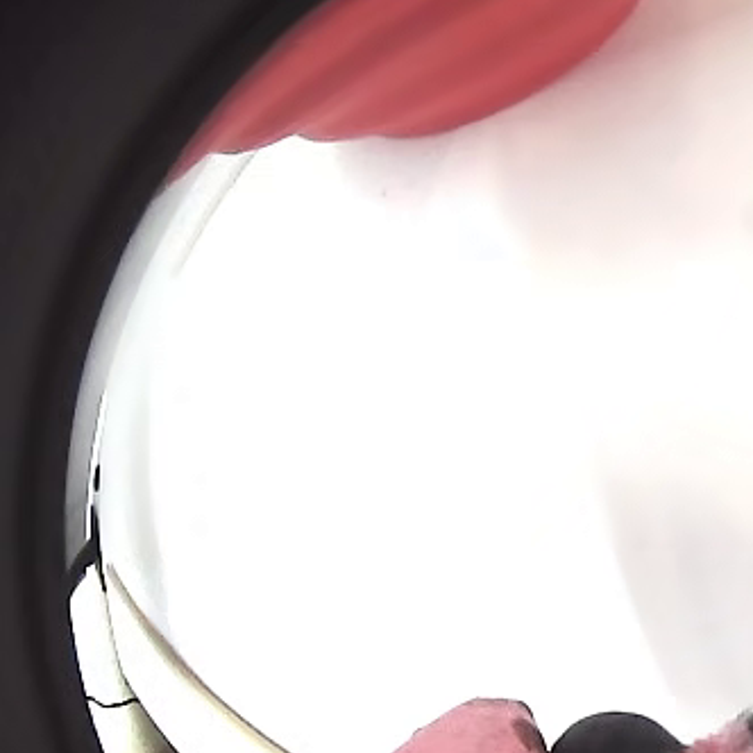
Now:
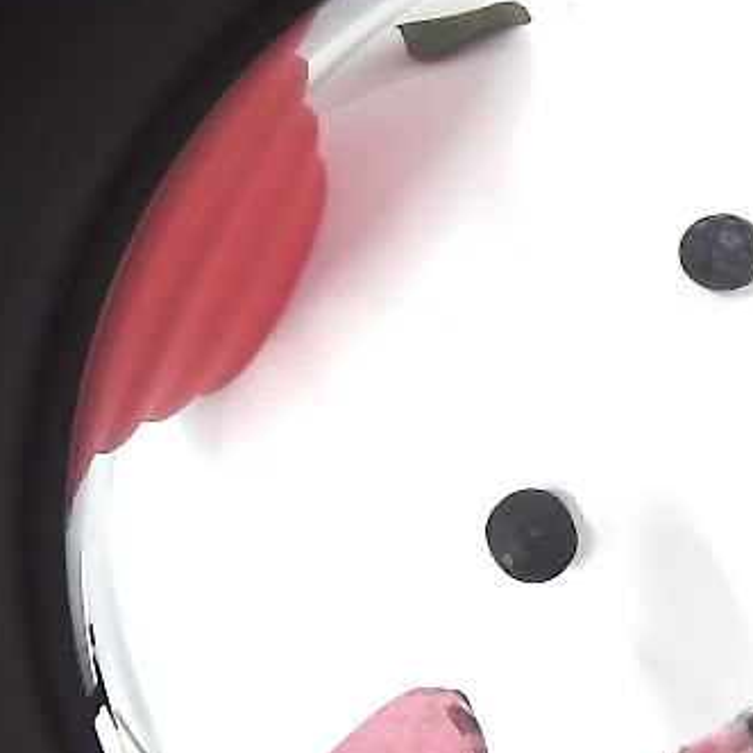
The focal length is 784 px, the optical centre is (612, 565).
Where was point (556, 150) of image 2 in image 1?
out of view
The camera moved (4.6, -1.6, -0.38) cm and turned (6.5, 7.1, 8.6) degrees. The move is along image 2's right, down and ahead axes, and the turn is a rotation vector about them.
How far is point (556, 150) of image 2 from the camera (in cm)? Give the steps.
Match in image 1: out of view, so can't triangulate
Estimated depth ≈ 12.9 cm
